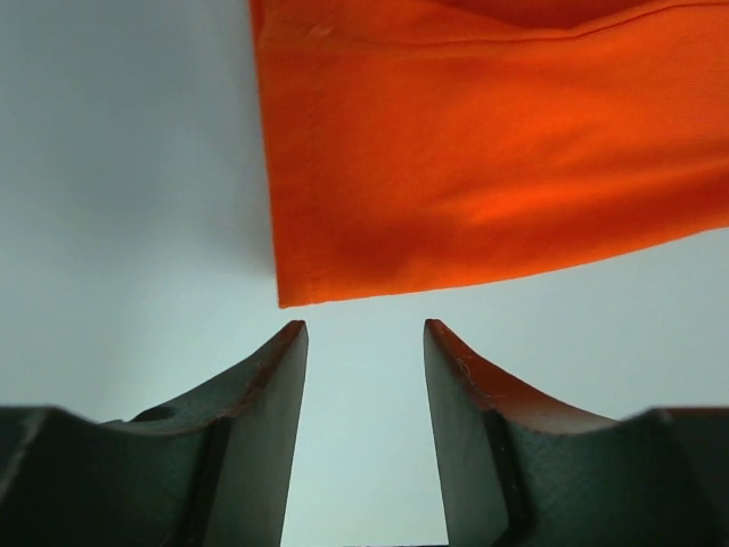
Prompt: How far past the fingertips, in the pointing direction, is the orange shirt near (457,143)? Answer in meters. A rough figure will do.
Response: 0.04

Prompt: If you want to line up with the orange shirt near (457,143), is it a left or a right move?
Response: right

